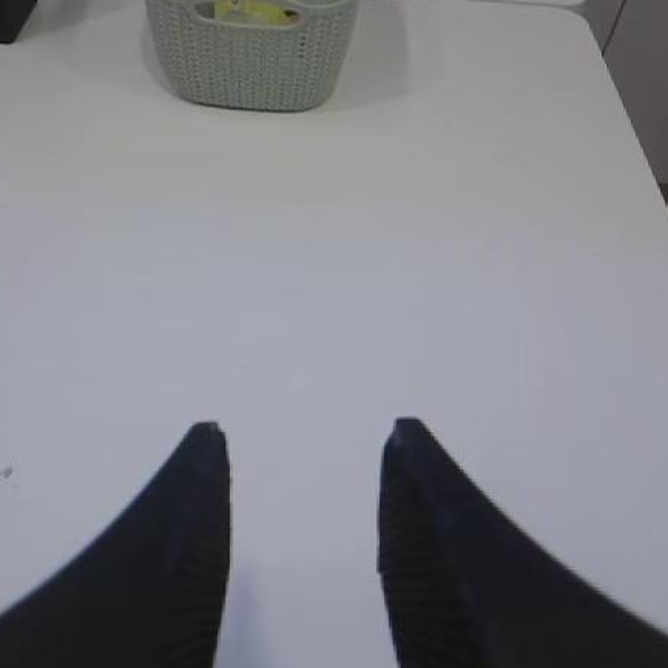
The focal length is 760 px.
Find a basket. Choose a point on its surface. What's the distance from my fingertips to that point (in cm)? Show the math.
Where the fingertips would meet: at (301, 442), depth ≈ 12.1 cm
Basket: at (276, 57), depth ≈ 51.8 cm
Forward = object depth − fingertip depth = 51.8 − 12.1 = 39.7 cm
Right of the fingertips ≈ -2.1 cm
Down from the fingertips ≈ -18.0 cm
Straight-line distance = √(forward² + right² + down²) = √(39.7² + (-2.1)² + (-18.0)²) = 43.6 cm
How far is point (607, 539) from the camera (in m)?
0.357
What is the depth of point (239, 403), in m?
0.393
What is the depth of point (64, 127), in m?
0.532
